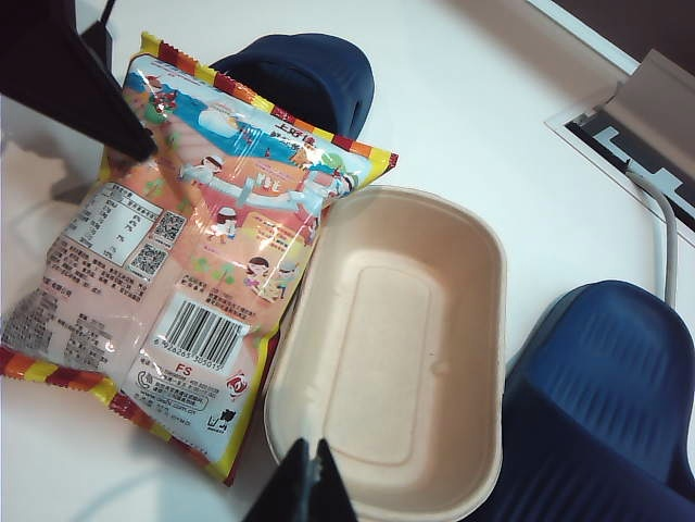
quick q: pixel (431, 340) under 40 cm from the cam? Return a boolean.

true

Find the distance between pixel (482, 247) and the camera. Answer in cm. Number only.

30.1

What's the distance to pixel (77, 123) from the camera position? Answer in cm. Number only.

20.8

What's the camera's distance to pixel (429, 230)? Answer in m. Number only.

0.319

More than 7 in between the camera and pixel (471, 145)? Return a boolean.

true

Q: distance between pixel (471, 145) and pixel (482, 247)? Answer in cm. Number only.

15.5

